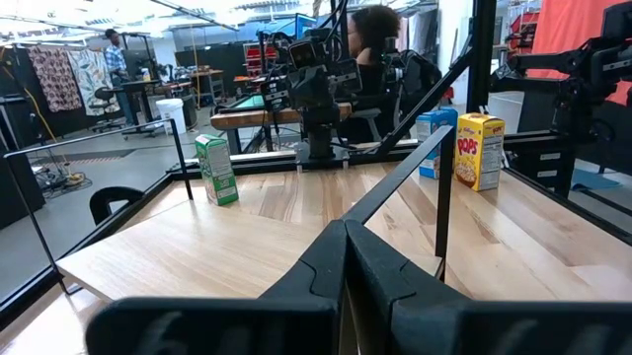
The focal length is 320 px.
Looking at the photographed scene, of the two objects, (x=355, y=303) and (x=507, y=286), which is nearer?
(x=355, y=303)

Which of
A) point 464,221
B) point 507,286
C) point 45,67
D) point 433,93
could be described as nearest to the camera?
point 507,286

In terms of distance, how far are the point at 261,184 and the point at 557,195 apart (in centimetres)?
54.8

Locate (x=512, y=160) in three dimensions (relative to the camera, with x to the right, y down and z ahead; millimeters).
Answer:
(461, -48, 755)

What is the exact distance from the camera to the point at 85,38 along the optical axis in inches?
171.61

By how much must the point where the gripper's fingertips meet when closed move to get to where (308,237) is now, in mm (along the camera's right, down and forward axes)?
(-22, 52, 289)

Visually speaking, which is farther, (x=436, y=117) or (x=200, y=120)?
(x=200, y=120)

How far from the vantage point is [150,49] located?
4450 mm

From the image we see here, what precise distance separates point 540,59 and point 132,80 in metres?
5.11

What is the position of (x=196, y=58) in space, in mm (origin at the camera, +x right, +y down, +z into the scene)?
(-1770, -1764, 4607)

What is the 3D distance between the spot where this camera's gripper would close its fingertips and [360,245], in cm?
2.6

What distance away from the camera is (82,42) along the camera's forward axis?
4369 millimetres

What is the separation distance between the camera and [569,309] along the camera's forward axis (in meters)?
0.04

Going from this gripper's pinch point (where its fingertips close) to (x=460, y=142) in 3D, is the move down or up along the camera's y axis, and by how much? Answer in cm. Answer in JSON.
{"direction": "up", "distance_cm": 8.9}

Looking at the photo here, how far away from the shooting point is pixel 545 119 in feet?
10.20

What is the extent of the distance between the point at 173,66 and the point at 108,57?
867 mm

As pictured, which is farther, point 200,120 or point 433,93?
point 200,120

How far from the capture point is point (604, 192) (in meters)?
2.32

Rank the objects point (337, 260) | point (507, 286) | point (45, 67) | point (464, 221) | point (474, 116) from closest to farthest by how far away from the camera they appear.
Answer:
point (337, 260) → point (507, 286) → point (464, 221) → point (474, 116) → point (45, 67)

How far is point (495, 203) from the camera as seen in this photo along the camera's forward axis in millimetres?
521

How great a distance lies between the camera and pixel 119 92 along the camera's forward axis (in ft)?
14.38

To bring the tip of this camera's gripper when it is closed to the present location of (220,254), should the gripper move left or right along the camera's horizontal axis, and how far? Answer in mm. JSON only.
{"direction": "left", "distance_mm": 126}

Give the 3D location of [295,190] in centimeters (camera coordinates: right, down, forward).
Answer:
(-4.6, 2.2, 65.4)

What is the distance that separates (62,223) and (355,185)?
296.1cm

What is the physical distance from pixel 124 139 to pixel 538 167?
540.1 cm

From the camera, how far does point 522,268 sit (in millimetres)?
368

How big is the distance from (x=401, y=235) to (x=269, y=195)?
0.947ft
